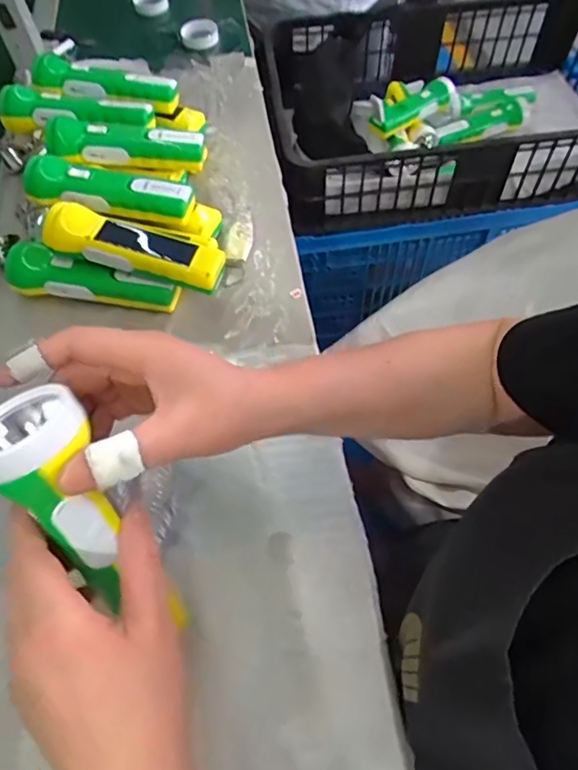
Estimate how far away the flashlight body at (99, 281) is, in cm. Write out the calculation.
Endpoints: (3, 259), (171, 312)
Physical size ~ 17.0 cm
Size in pixels = sqrt((171 - 3)**2 + (312 - 259)**2) = 176 px
Focal length ~ 540 px
Distance = focal length * physical size / size in pixels = 540 * 17.0 / 176 = 52.2 cm
